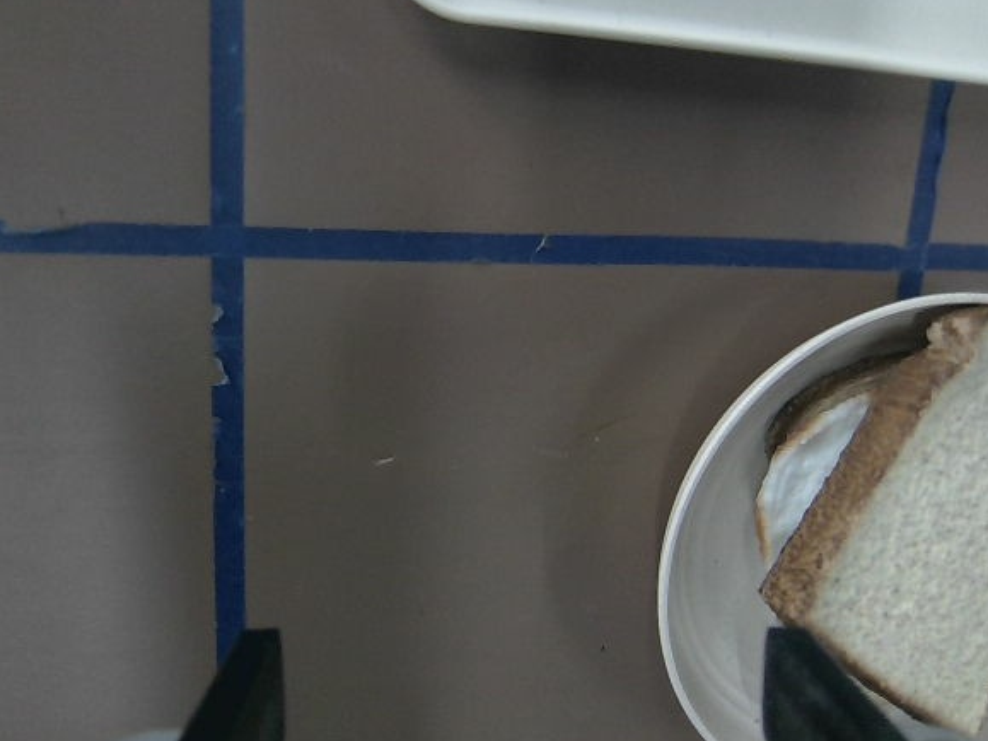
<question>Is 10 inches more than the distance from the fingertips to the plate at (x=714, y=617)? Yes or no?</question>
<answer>yes</answer>
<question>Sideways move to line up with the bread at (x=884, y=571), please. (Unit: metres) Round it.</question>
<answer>Around 0.12 metres to the right.</answer>
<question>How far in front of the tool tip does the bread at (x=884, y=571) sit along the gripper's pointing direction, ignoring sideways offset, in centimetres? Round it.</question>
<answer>9 centimetres ahead.</answer>
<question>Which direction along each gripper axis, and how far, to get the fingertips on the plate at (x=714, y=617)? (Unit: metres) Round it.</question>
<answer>It's 0.08 metres to the right, 0.05 metres down and 0.13 metres forward.</answer>
